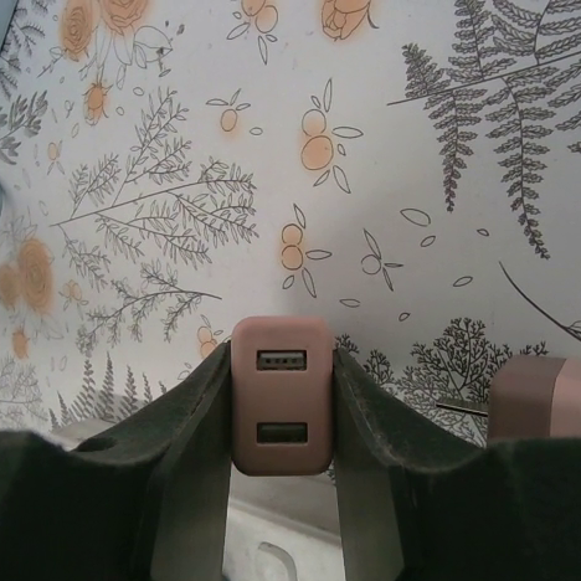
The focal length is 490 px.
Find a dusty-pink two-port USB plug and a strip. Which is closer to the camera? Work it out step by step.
Dusty-pink two-port USB plug: at (281, 395), depth ~ 12.1 cm
Strip: at (289, 567), depth ~ 15.4 cm
Depths: 12.1 < 15.4
Answer: dusty-pink two-port USB plug
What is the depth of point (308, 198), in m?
0.168
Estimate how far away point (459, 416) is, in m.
0.145
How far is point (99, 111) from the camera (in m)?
0.233
